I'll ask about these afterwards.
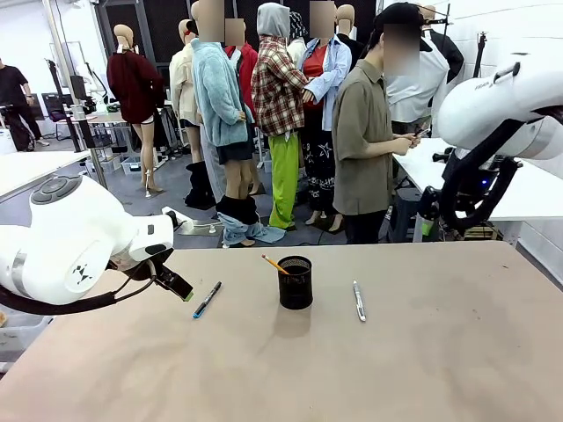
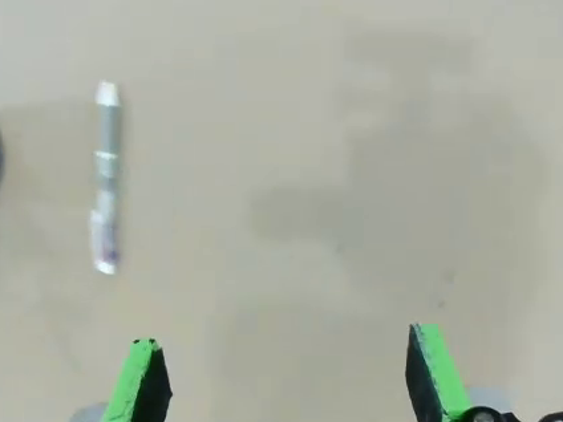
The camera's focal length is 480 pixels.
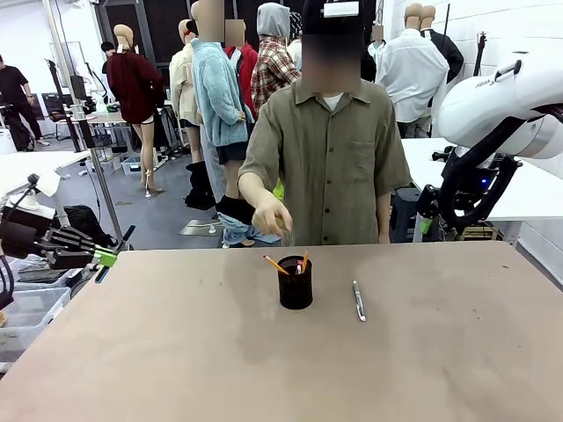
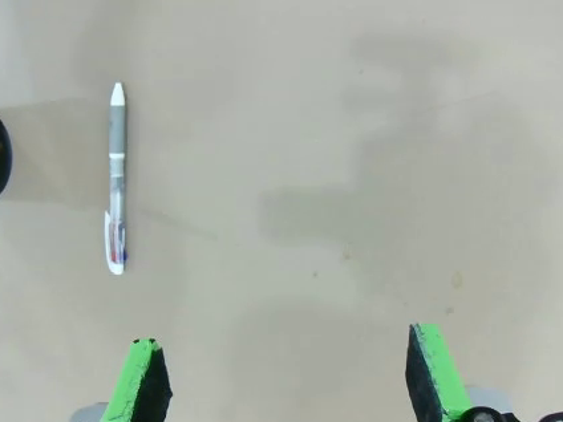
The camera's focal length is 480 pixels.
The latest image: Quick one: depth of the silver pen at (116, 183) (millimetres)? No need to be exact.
That's 340 mm.
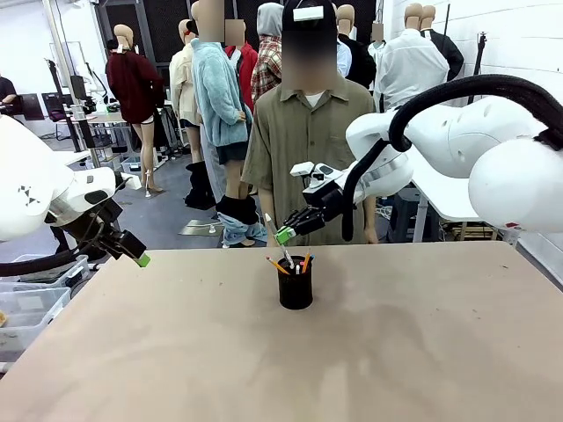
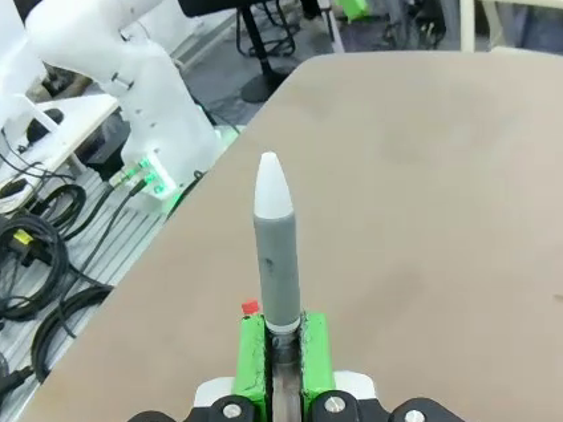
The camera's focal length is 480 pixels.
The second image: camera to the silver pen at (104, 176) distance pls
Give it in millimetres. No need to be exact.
Maybe 335 mm.
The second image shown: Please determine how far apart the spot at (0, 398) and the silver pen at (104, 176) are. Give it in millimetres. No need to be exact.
Somewhere around 285 mm.
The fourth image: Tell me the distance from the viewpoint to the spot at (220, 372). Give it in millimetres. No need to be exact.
364 mm.
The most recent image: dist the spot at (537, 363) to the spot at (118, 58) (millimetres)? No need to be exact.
My estimate is 642 mm.
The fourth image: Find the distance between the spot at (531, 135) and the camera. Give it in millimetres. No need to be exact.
About 287 mm from the camera.
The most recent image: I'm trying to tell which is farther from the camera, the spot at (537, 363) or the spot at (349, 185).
The spot at (349, 185), by depth.
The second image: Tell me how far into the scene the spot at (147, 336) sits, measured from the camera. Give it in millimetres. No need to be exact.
Close to 364 mm.
